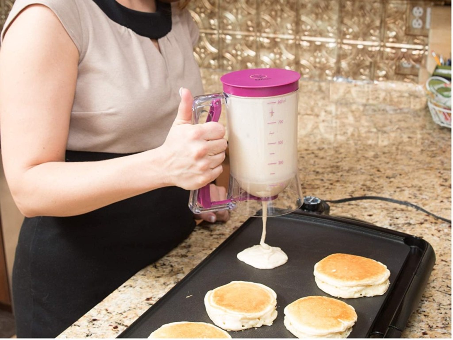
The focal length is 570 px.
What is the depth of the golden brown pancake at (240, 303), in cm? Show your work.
Edge pixels: (204, 304), (276, 304)
Physical size ≈ 10.3 cm
Size in the image = 276 - 204 = 72 px
Depth = focal length · physical size / size in the image = 570 · 10.3 / 72 = 81.5 cm
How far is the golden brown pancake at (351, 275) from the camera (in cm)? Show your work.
Edge pixels: (313, 273), (389, 280)
Physical size ≈ 11.7 cm
Size in the image = √((389 - 313)² + (280 - 273)²) = 76 px
Depth = focal length · physical size / size in the image = 570 · 11.7 / 76 = 87.8 cm
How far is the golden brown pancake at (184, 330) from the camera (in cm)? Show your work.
Edge pixels: (148, 336), (231, 336)
Physical size ≈ 11.3 cm
Size in the image = 231 - 148 = 83 px
Depth = focal length · physical size / size in the image = 570 · 11.3 / 83 = 77.6 cm
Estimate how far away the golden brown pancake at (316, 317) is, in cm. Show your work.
Edge pixels: (283, 317), (357, 317)
Physical size ≈ 10.1 cm
Size in the image = 357 - 283 = 74 px
Depth = focal length · physical size / size in the image = 570 · 10.1 / 74 = 77.8 cm
